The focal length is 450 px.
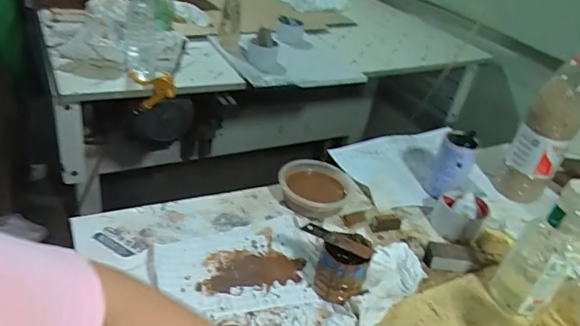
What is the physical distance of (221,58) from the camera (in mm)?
1192

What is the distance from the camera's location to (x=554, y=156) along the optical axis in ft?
2.794

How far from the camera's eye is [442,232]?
0.806m

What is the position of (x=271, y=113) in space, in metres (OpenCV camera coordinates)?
(-0.075, -0.192, 1.760)

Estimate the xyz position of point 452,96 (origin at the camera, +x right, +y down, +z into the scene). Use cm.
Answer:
(59.0, -24.5, 168.5)

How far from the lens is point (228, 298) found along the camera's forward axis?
0.599 m

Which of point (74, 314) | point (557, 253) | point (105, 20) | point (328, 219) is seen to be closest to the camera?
point (74, 314)

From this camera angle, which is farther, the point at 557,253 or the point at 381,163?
the point at 381,163

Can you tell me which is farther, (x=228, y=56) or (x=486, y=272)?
(x=228, y=56)

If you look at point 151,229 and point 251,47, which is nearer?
point 151,229

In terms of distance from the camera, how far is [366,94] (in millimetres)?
1819

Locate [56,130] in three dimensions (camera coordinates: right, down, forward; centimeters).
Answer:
(-51.9, -7.2, 98.5)

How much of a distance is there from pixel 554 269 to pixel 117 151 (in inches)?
50.56

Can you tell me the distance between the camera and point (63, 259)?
0.265 m

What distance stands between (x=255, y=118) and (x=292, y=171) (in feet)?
2.882

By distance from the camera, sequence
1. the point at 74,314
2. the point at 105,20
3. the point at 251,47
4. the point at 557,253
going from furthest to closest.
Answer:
the point at 251,47 > the point at 105,20 > the point at 557,253 > the point at 74,314

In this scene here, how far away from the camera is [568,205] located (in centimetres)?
57.2

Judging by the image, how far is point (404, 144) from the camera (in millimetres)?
979

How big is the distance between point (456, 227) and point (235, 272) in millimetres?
391

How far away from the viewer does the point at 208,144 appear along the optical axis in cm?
158.1

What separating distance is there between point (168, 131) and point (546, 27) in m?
1.180

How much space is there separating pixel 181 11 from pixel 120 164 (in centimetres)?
57.9

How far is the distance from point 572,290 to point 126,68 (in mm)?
930
